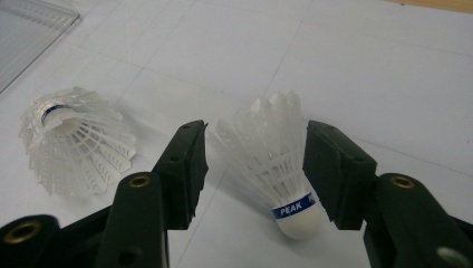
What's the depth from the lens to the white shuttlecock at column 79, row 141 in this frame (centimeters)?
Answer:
20.3 centimeters
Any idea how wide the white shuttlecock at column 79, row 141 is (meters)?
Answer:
0.077 meters
